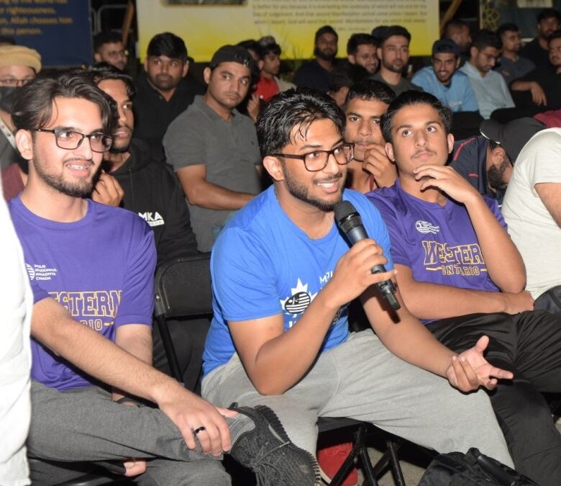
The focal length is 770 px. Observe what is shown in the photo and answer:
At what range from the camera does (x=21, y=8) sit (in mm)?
6863

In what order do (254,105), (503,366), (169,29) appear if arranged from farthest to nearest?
1. (169,29)
2. (254,105)
3. (503,366)

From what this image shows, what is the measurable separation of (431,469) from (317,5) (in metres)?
6.93

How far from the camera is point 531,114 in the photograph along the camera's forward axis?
551 centimetres

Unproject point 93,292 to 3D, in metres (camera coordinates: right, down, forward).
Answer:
(-0.62, 0.16, 2.54)

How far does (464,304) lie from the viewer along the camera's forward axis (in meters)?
2.92

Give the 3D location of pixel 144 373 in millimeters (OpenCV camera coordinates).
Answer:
(-394, 378, 2240)

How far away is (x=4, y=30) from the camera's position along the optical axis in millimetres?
6770

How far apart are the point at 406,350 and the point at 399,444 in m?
0.46

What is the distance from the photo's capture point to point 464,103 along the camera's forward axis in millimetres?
7398

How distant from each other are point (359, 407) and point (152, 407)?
73cm

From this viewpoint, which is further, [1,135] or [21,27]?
[21,27]

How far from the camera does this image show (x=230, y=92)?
5.01 m

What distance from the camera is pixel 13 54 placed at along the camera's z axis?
4961 millimetres

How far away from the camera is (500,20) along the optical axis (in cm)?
959

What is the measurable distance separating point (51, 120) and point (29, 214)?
33 cm

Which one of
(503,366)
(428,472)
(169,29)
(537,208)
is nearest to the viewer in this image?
(428,472)

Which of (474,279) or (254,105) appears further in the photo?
(254,105)

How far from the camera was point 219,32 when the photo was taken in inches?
305

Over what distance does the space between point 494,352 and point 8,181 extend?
2.06m

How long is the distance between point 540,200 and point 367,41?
202 inches

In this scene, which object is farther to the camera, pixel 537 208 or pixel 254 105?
pixel 254 105

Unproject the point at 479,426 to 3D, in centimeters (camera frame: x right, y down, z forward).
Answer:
(63, 58, 244)
